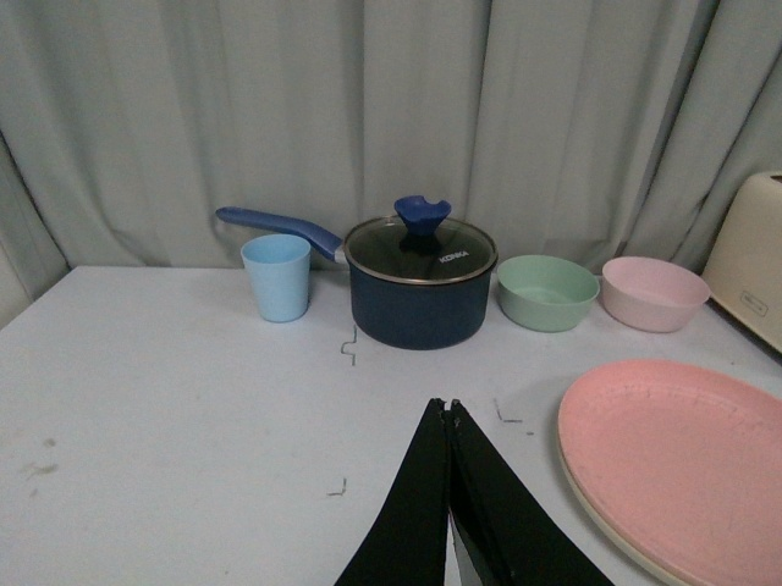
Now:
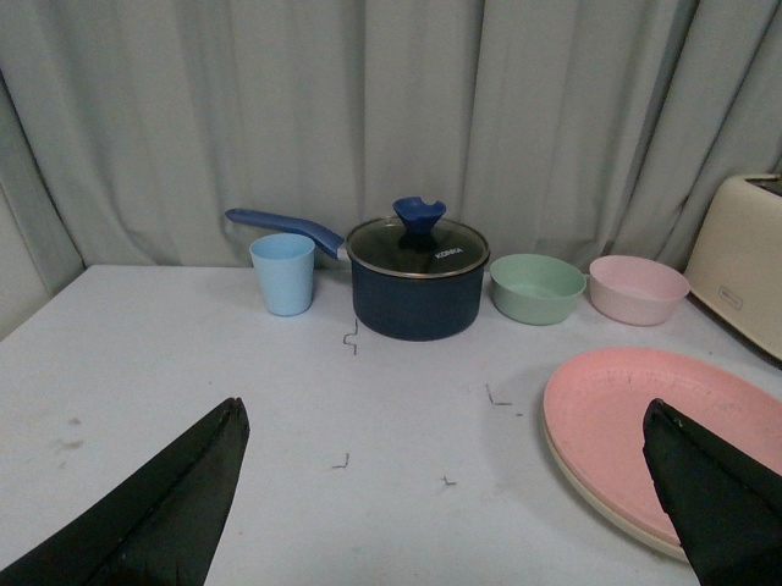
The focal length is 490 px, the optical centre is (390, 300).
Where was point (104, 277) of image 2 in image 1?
[88, 280]
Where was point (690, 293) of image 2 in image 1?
[711, 298]
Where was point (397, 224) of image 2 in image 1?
[398, 223]
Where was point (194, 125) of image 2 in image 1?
[181, 118]
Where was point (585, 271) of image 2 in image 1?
[598, 273]
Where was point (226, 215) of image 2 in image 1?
[217, 214]
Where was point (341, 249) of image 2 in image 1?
[339, 251]
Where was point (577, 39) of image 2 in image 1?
[593, 25]
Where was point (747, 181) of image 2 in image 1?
[773, 178]
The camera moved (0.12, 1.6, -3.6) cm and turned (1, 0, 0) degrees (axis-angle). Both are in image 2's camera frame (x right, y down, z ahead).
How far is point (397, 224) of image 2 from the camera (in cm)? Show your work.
Match in image 1: (398, 223)
Lens distortion: small
With the camera's turn undone = (398, 223) rotated by (-1, 0, 0) degrees = (398, 232)
Shift in y = 232 − 224 = 8 px, too small to triangulate
Depth ≈ 59.2 cm
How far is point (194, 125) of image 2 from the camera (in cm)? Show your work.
Match in image 1: (181, 118)
Lens distortion: small
With the camera's turn undone = (181, 118) rotated by (-1, 0, 0) degrees = (182, 128)
Shift in x = 182 − 194 = -12 px
Pixels from centre = 182 − 390 = -208 px
Depth = (focal length × move right − pixels from centre × move ahead) / shift = (490 × 0.12 − (-208) × (-3.6)) / (-12) = (58.8 − 748.8) / (-12) = -690 / (-12) = 57.5 cm
